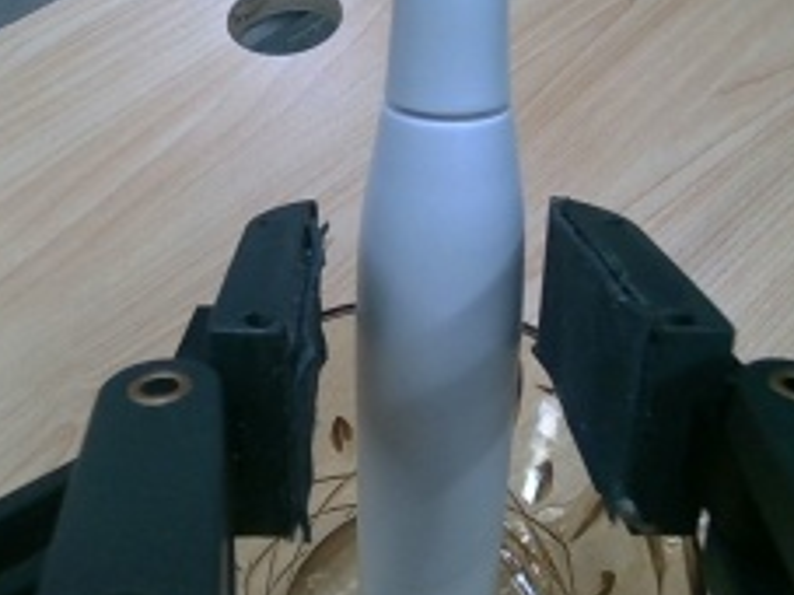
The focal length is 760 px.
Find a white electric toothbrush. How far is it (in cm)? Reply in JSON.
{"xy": [442, 201], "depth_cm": 8.9}
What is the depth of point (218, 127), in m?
0.29
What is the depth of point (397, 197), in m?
0.09
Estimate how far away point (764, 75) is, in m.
0.29
